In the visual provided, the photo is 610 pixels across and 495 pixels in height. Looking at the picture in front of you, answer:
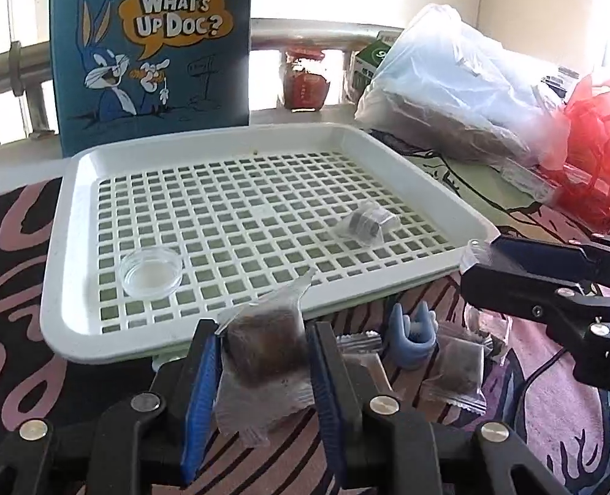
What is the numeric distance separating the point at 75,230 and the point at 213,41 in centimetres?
31.7

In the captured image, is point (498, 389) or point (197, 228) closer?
point (498, 389)

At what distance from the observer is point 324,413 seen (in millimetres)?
89

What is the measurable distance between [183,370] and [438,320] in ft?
0.643

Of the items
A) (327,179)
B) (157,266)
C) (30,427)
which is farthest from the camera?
(327,179)

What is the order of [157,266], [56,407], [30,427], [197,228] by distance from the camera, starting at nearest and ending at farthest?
[30,427] < [56,407] < [157,266] < [197,228]

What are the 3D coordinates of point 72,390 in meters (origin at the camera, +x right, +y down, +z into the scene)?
(-0.121, 0.078, 0.162)

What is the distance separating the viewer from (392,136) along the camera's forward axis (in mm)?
512

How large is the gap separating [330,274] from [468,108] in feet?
1.241

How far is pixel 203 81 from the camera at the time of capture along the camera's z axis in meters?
0.439

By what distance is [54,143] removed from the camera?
40.4 centimetres

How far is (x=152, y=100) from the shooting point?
0.419m

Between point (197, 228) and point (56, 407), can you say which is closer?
point (56, 407)

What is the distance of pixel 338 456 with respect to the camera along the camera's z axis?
2.68 inches

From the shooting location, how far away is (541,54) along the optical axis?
1776mm

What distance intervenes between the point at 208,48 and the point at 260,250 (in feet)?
1.019

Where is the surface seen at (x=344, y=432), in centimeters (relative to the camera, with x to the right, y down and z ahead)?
(0.9, 3.8, 7.2)

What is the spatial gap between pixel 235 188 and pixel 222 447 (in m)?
0.227

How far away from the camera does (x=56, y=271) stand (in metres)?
0.183

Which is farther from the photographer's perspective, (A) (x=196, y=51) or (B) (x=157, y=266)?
(A) (x=196, y=51)

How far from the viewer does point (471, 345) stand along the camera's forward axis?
19.7 cm

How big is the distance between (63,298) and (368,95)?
18.92 inches

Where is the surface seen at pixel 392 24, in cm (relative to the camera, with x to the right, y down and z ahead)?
(52.1, -123.3, 180.7)
